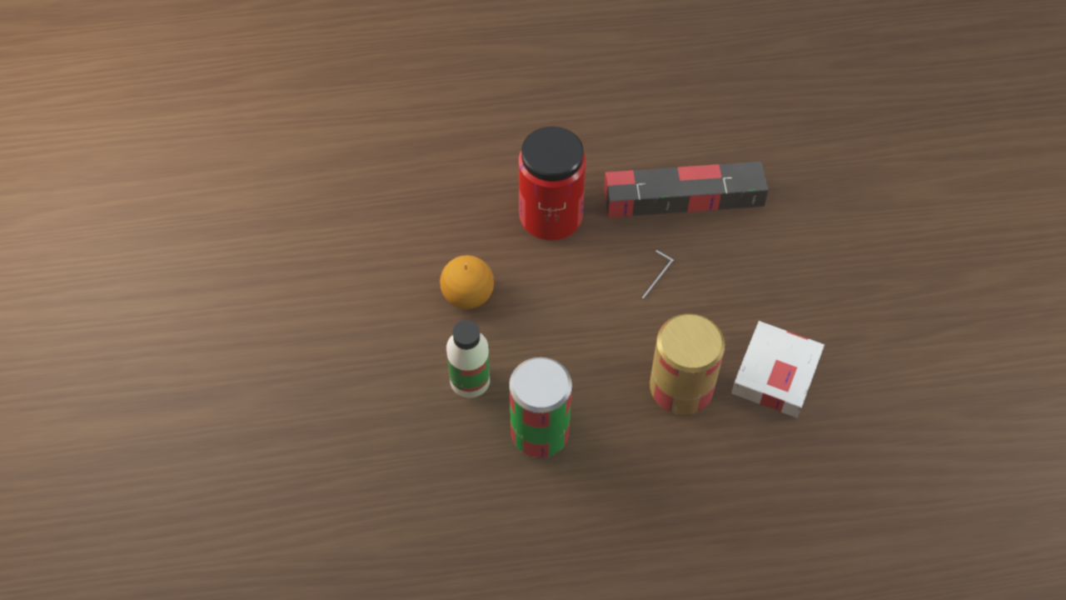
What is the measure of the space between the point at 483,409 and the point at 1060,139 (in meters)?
0.841

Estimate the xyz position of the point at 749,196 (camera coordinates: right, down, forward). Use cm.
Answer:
(26.9, -12.9, 166.1)

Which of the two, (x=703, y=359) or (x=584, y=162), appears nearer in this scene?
(x=703, y=359)

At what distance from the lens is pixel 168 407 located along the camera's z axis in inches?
60.51

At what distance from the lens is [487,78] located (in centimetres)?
179.3

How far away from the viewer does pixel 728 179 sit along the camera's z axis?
166.2 centimetres

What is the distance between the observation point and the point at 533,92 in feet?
5.840

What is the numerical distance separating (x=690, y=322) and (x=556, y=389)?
17.4cm

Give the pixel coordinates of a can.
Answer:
[686,363]

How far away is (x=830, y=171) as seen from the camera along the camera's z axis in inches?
67.46

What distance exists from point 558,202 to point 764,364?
30.7 centimetres

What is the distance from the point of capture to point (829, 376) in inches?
61.39

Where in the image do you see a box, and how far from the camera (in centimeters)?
(685, 189), 165.4 centimeters

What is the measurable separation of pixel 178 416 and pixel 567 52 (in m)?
0.711

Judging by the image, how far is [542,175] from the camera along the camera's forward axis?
1544 mm

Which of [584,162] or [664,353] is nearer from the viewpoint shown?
[664,353]

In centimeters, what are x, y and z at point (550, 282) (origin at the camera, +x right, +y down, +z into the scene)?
(2.1, -2.2, 162.6)

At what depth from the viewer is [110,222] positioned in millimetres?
1671

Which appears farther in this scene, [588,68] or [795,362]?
[588,68]
